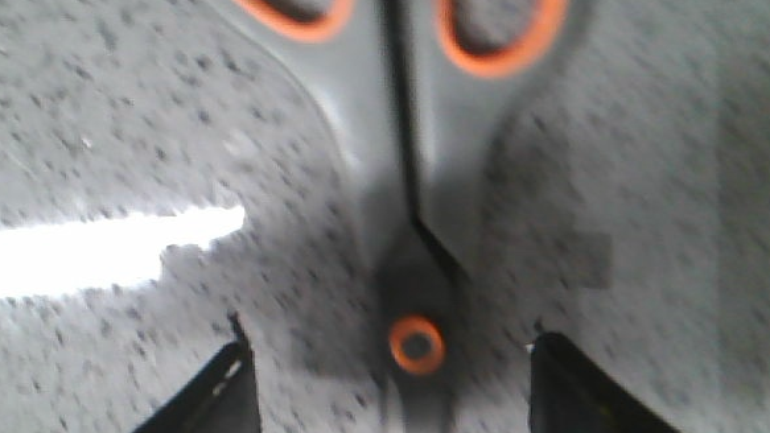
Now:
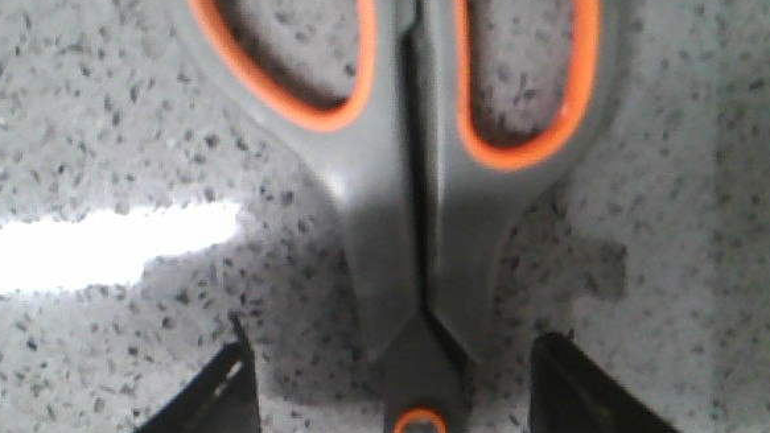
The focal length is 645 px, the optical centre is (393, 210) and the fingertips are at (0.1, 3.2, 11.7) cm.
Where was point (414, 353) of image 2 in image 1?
[406, 264]
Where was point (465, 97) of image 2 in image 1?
[442, 2]
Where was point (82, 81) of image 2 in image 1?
[77, 5]
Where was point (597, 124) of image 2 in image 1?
[571, 30]
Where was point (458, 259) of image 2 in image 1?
[445, 170]
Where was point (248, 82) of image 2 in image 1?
out of view
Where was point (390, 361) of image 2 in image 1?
[384, 272]
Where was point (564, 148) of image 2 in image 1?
[540, 54]
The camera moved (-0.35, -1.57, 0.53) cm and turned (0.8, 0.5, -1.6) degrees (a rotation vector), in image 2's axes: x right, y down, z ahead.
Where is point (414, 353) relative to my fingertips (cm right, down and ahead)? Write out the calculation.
In image 1: (406, 264)
Lens distortion: small
Without the rotation = (406, 264) rotated by (-0.8, -0.5, 1.6) degrees = (399, 273)
Parallax in y = 273 − 353 = -80 px
Pixels from centre = 273 − 210 = 63 px
Depth = (focal length × move down − pixels from centre × move ahead) / parallax = (645 × (-1.57) − 63 × 0.53) / (-80) = (-1012.65 − 33.39) / (-80) = -1046.04 / (-80) = 13.1 cm
Right of the camera = (x − centre x) × depth / focal length = (414 − 393) × 13.1 / 645 = 0.4 cm
Down from the camera = (y − centre y) × depth / focal length = (353 − 210) × 13.1 / 645 = 2.9 cm
From the fingertips = (right, down, depth) − fingertips = (0.4, 2.9, 13.1) − (0.1, 3.2, 11.7) = (0.3, -0.3, 1.4) cm
Between the fingers? maybe
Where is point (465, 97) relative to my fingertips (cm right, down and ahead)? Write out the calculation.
In image 1: (442, 2)
Lens distortion: small
Without the rotation = (442, 2) rotated by (-0.8, -0.5, 1.6) degrees = (442, 13)
Parallax in y = 13 − 97 = -84 px
Pixels from centre = 13 − 210 = -197 px
Depth = (focal length × move down − pixels from centre × move ahead) / parallax = (645 × (-1.57) − (-197) × 0.53) / (-84) = (-1012.65 − (-104.41)) / (-84) = -908.24 / (-84) = 10.8 cm
Right of the camera = (x − centre x) × depth / focal length = (465 − 393) × 10.8 / 645 = 1.2 cm
Down from the camera = (y − centre y) × depth / focal length = (97 − 210) × 10.8 / 645 = -1.9 cm
From the fingertips = (right, down, depth) − fingertips = (1.2, -1.9, 10.8) − (0.1, 3.2, 11.7) = (1.1, -5.1, -0.9) cm
Between the fingers? no
